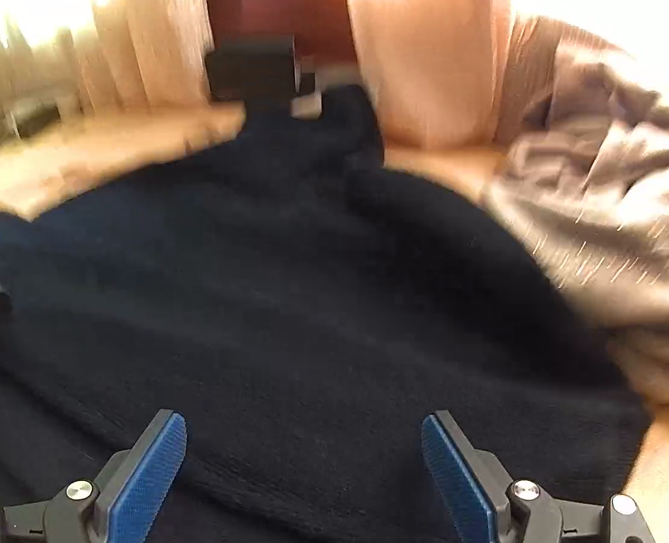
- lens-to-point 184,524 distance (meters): 0.096
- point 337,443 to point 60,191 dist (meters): 0.331
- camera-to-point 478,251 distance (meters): 0.147
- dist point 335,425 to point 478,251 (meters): 0.090
